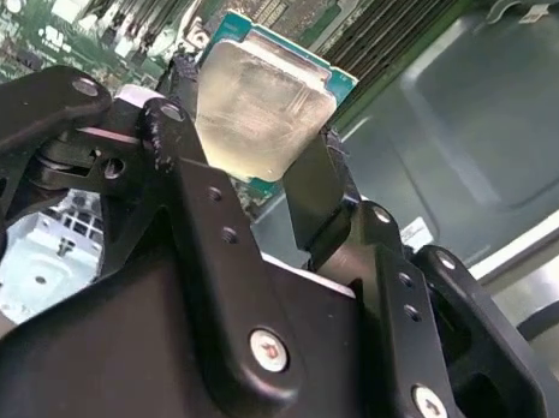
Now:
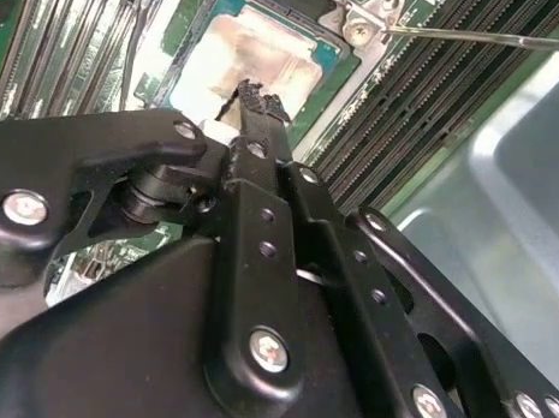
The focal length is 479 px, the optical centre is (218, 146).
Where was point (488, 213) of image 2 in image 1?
[407, 112]
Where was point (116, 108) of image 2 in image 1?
[183, 21]
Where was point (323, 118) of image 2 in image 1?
[314, 45]
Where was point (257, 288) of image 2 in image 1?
on the gripper
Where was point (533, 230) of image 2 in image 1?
[429, 116]
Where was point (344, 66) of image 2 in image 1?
[330, 12]
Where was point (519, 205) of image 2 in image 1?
[425, 106]
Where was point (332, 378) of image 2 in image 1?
on the gripper
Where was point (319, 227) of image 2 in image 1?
on the gripper
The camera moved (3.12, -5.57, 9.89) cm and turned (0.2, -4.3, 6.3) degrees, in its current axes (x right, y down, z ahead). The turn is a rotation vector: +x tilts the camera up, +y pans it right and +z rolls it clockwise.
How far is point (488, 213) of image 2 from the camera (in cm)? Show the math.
In image 1: (407, 112)
Lens distortion: small
Without the rotation = (407, 112) rotated by (-0.2, 4.3, -6.3) degrees = (445, 89)
Shift in y = 89 - 213 = -124 px
Pixels from centre = 89 - 146 = -57 px
Depth = (focal length * move down - pixels from centre * move ahead) / shift = (479 * (-5.57) - (-57) * 9.89) / (-124) = (-2668.03 - (-563.73)) / (-124) = -2104.3 / (-124) = 17.0 cm
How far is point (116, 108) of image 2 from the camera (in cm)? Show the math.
In image 1: (183, 21)
Lens distortion: small
Without the rotation = (183, 21) rotated by (-0.2, 4.3, -6.3) degrees = (206, 26)
Shift in x = 206 - 116 = 90 px
Pixels from centre = 206 - 218 = -12 px
Depth = (focal length * move right - pixels from centre * move ahead) / shift = (479 * 3.12 - (-12) * 9.89) / 90 = (1494.48 - (-118.68)) / 90 = 1613.16 / 90 = 17.9 cm
